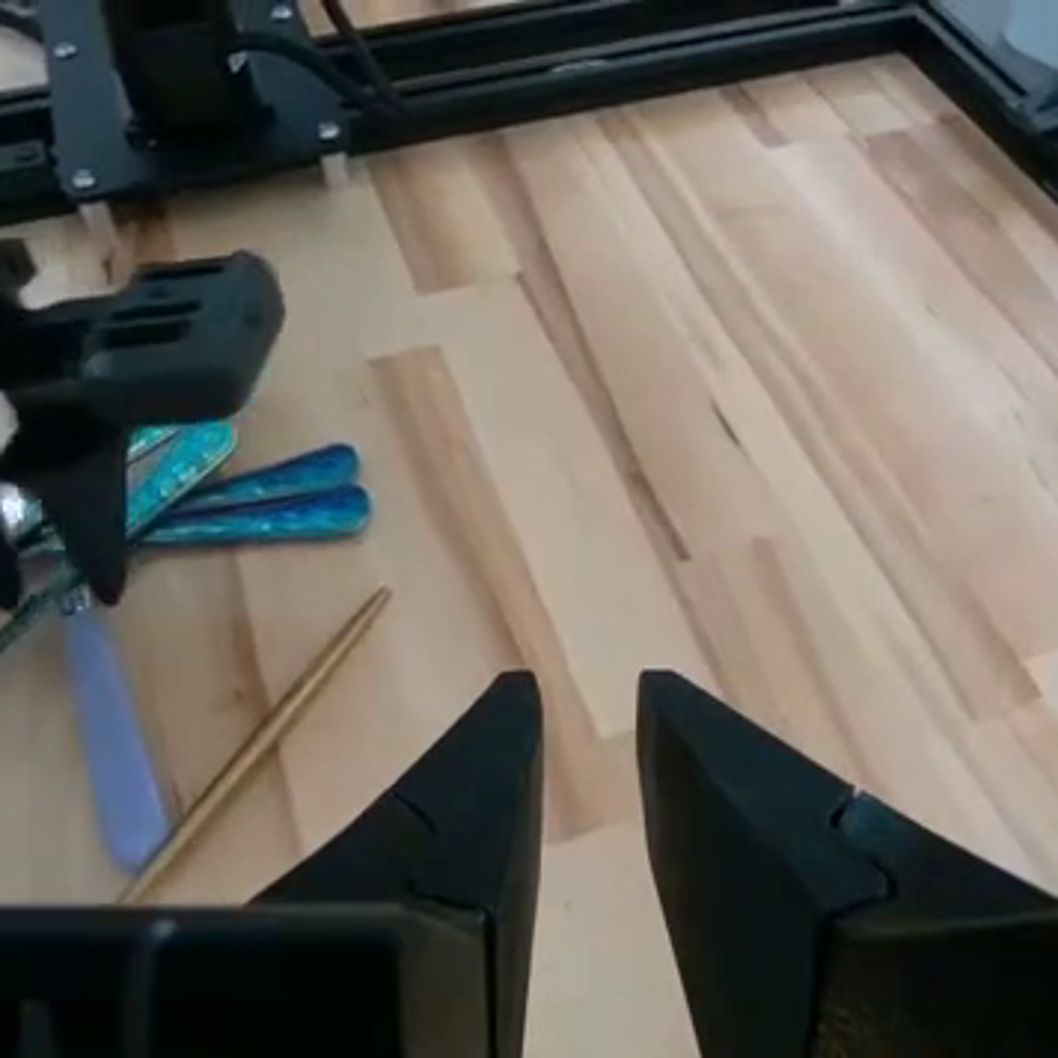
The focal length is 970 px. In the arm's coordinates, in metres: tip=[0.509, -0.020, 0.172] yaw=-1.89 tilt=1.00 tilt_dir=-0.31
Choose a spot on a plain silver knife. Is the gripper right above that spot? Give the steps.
Plain silver knife: pixel (114, 729)
Where the gripper would land: (562, 1013)
Error right in the picture: about -0.134 m
Error up in the picture: about 0.076 m
Picture right, in the arm's axes = (cos(yaw), sin(yaw)) = (cos(-1.89), sin(-1.89)) = (-0.314, -0.949)
Picture up, in the arm's axes = (-sin(yaw), cos(yaw)) = (0.949, -0.314)
Move = error right * picture right + error up * picture up = -0.134 * (-0.314, -0.949) + 0.076 * (0.949, -0.314) = (0.114, 0.103) m
New position = tip + move = (0.509, -0.020) + (0.114, 0.103) = (0.623, 0.083) m
Length of the move = sqrt(0.114^2 + 0.103^2) = 0.154 m
Lined up (within 0.02 m)? 0.154 >= 0.02, so no
